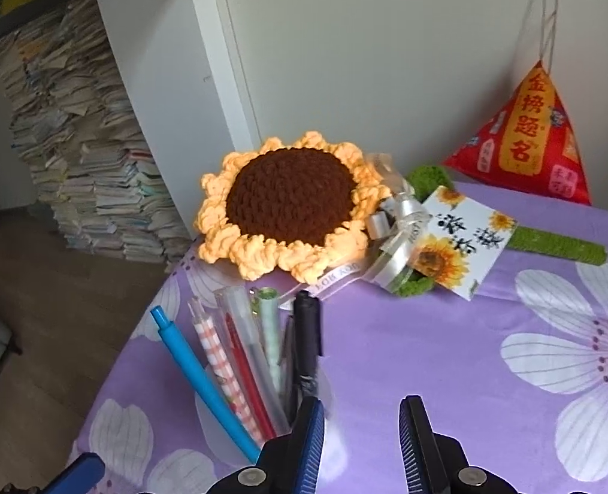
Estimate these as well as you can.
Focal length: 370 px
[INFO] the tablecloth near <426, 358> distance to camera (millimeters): 263
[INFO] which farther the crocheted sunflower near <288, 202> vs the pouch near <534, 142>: pouch
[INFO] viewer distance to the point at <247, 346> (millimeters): 180
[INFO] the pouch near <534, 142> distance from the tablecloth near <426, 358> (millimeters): 330
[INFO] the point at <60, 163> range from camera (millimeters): 1112
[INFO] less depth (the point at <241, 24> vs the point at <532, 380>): point at <532, 380>
